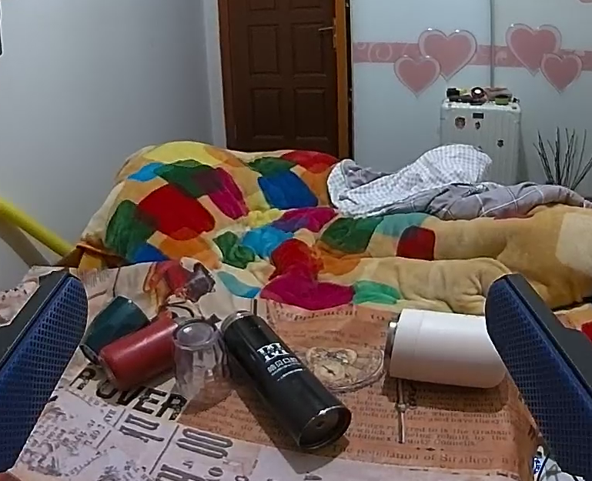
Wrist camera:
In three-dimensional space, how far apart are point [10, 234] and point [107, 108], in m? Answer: 0.82 m
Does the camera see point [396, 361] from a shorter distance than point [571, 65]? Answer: Yes
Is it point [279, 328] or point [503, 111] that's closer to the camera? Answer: Point [279, 328]
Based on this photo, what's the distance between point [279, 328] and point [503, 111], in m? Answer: 1.53 m
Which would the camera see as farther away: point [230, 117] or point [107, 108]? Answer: Point [230, 117]
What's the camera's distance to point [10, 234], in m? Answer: 1.54 m
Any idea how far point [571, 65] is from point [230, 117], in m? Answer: 2.22 m
